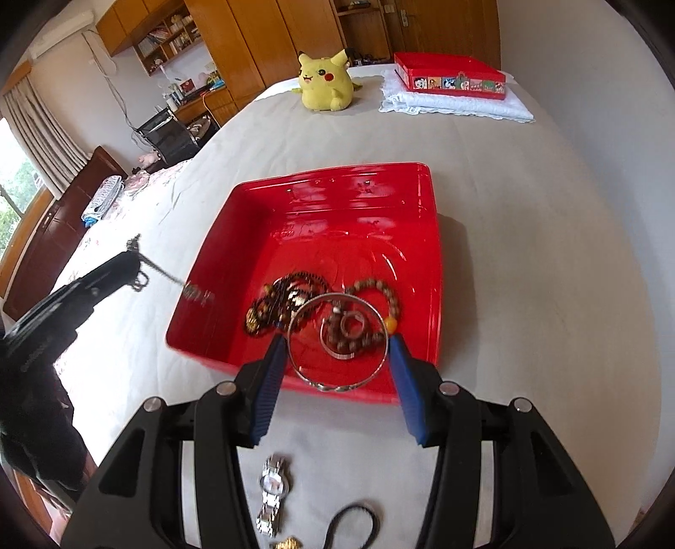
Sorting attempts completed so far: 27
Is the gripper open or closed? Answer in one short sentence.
The gripper is partly open, with a ring-shaped bangle between its fingers.

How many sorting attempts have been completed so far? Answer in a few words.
27 attempts

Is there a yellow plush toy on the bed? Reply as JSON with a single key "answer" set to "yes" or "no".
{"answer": "yes"}

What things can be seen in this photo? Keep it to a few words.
Red tray, bracelets, watch, yellow plush toy, bed, gripper

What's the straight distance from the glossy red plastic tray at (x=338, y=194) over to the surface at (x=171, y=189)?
about 499mm

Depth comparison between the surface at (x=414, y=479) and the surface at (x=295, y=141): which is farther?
the surface at (x=295, y=141)

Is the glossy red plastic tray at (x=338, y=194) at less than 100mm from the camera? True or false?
false

